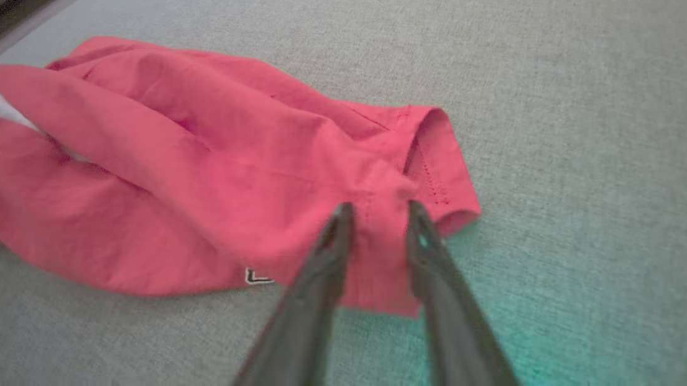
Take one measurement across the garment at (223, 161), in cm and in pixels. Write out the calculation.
Actual span ≈ 11.4 cm
Edge pixels: (204, 291), (240, 57)
Span in the image = √((240 − 204)² + (291 − 57)²) = 237 px
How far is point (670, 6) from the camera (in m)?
0.182
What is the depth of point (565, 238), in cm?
11.7
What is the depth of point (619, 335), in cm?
10.0
